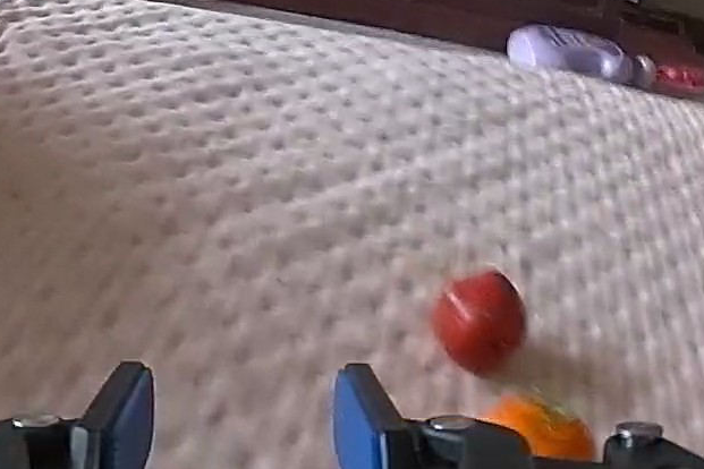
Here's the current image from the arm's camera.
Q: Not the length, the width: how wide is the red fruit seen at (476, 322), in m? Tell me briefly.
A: The red fruit seen at (476, 322) is roughly 0.034 metres across.
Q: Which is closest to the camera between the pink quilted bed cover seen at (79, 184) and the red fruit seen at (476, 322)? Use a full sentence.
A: The nearer to the camera, of the pink quilted bed cover seen at (79, 184) and the red fruit seen at (476, 322), is the red fruit.
